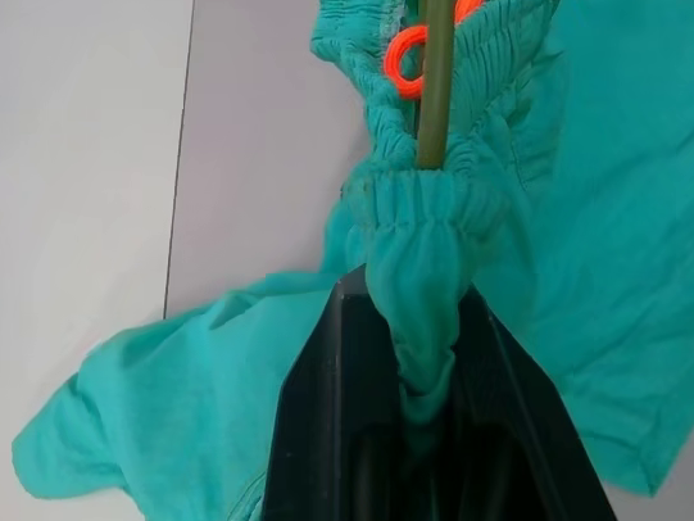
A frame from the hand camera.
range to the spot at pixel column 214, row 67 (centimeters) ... 33.0
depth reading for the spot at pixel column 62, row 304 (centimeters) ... 31.7
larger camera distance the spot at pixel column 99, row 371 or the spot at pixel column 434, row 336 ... spot at pixel column 99, row 371
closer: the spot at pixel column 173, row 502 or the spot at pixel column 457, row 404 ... spot at pixel column 457, row 404
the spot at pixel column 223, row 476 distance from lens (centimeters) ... 21.5
